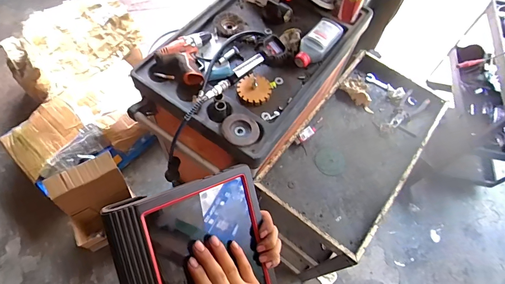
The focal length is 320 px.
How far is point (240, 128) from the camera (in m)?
0.805
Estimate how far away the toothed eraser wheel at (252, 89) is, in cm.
88.2
